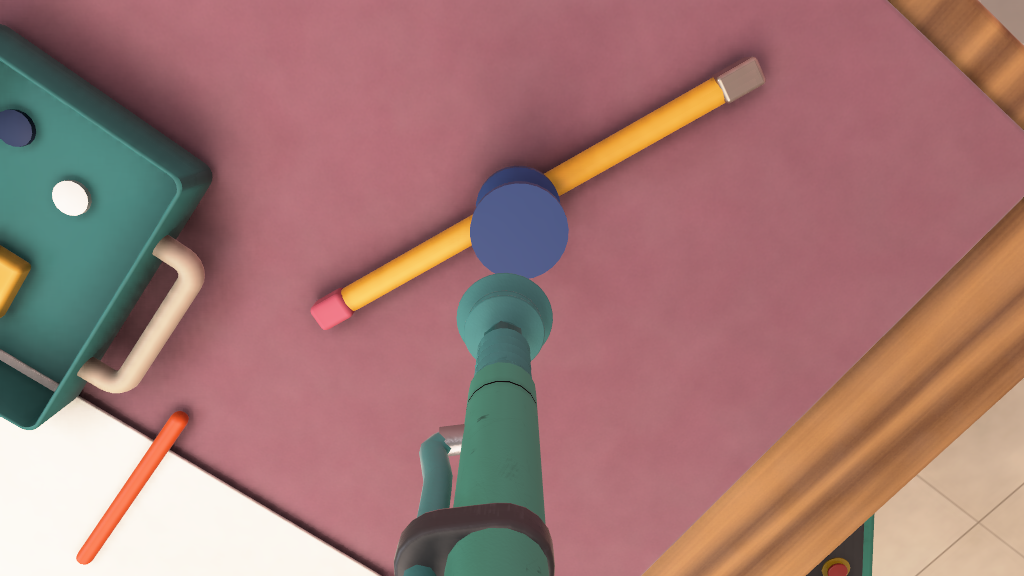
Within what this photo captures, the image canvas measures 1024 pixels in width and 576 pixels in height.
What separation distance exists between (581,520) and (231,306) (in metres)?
0.319

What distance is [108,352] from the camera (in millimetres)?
501

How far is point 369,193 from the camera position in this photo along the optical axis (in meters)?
0.464

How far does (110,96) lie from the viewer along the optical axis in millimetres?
443

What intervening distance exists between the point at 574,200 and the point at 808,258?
17.2cm

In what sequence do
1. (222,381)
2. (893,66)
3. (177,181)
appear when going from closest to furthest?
(177,181), (893,66), (222,381)

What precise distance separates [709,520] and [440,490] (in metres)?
0.481

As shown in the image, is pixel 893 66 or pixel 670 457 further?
pixel 670 457

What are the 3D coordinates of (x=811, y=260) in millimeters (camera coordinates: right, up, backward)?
(213, 20, -479)

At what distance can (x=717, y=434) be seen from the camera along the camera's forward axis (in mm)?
523

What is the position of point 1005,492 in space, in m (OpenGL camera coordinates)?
(1.035, -0.429, -1.416)

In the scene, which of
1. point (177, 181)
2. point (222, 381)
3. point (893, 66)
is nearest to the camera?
point (177, 181)

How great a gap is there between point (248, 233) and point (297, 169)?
59mm

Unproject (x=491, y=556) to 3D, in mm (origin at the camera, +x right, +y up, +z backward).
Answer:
(-3, -43, -107)

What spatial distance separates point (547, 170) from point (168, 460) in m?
0.365

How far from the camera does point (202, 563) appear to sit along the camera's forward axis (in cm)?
55.2

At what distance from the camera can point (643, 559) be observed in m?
0.560

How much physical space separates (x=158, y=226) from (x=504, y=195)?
0.724 feet

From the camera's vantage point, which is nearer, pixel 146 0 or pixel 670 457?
pixel 146 0

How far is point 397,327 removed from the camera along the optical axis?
0.495 meters

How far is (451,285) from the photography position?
0.485 m

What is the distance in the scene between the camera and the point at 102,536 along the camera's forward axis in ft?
1.763

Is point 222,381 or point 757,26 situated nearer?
point 757,26
